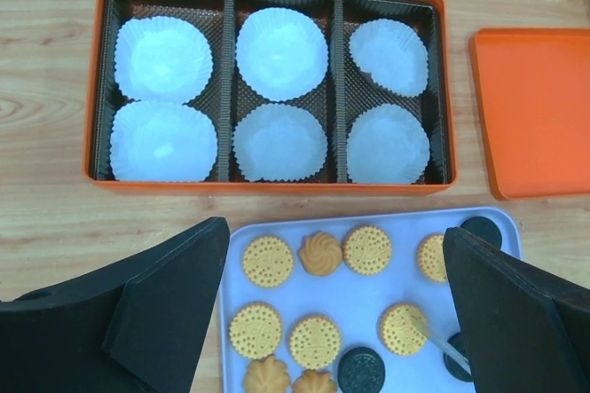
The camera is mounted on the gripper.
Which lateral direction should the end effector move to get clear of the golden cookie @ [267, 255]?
right
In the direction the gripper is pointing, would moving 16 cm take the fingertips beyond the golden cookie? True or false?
True
